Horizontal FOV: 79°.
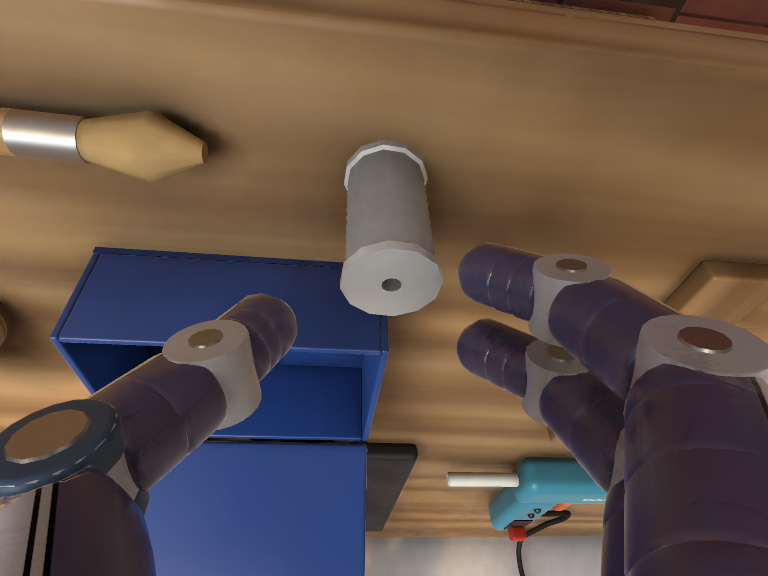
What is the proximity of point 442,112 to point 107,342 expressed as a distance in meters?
0.140

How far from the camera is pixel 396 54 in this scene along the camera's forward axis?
13.5cm

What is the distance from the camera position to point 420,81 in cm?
14.2

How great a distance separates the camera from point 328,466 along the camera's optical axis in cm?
23.1

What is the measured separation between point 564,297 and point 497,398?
22.5cm

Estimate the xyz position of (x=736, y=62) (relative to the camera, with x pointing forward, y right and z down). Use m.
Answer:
(0.144, 0.109, -0.070)

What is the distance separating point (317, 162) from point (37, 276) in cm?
14.0

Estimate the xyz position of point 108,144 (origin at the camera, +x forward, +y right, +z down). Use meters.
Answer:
(0.135, -0.080, -0.042)

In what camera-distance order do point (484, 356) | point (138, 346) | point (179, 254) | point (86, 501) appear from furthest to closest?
point (138, 346) > point (179, 254) > point (484, 356) > point (86, 501)

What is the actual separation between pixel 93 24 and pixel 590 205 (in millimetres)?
174

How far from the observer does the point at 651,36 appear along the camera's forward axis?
0.149 metres

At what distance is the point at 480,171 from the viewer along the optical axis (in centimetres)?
16.8

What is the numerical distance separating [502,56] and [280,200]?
0.297 ft

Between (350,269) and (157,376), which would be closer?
(157,376)

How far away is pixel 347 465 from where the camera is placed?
232 mm

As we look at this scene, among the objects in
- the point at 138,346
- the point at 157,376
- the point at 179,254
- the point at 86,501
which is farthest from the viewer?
the point at 138,346

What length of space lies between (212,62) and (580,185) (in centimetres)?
13.3

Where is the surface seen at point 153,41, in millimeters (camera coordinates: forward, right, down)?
(131, -65, -70)

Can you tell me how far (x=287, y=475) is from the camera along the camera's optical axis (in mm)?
227

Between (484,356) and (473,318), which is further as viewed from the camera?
(473,318)

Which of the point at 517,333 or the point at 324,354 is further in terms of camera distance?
the point at 324,354

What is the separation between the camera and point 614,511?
0.255 feet

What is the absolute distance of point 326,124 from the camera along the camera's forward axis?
15.2 centimetres
